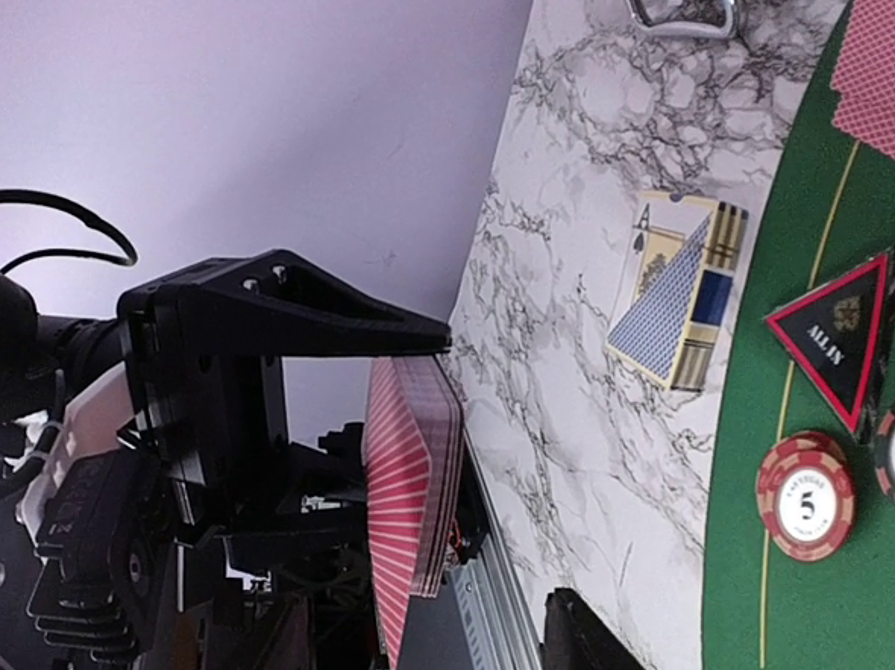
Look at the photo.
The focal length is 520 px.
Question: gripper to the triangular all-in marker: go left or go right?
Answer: Right.

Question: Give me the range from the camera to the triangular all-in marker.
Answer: 145 millimetres.

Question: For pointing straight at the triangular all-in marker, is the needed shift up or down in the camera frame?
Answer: Up.

